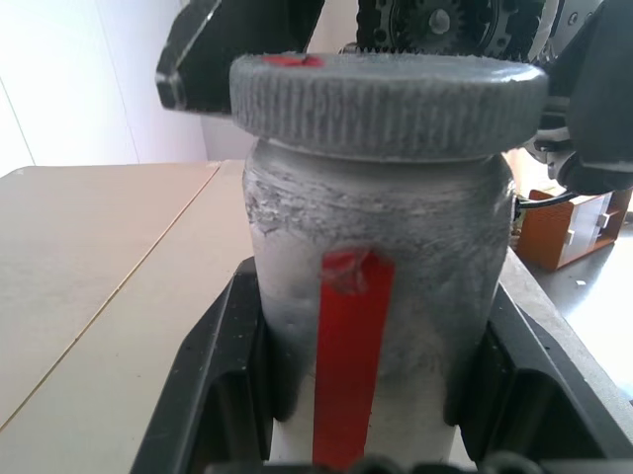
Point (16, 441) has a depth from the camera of 0.238 metres.
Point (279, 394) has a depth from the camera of 0.071 metres.
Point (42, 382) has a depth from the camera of 0.280 metres.
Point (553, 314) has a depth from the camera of 0.300 metres.
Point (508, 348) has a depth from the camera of 0.061 metres.
